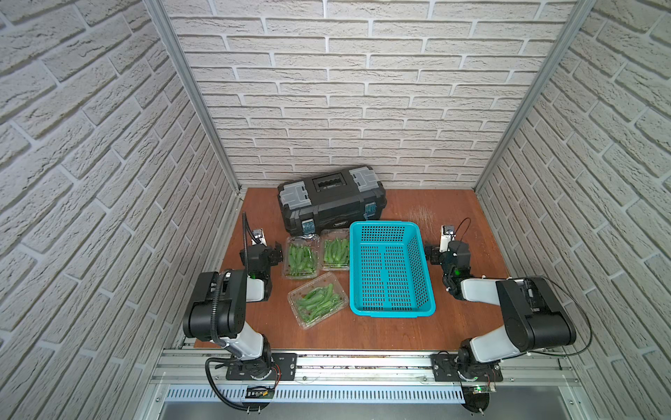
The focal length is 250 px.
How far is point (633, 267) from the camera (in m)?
0.591
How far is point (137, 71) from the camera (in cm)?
66.3
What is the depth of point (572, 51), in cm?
76.0
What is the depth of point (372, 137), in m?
1.068
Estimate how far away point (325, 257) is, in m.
0.979
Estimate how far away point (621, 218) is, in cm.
61.4
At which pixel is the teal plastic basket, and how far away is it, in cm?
(389, 273), 94.9 cm
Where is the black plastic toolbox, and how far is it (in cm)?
(334, 200), 95.6 cm
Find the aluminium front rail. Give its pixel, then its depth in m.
(204, 370), 0.691 m
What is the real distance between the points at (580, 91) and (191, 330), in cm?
113.6
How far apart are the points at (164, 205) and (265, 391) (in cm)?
62.4
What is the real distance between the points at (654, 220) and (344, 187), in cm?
81.7
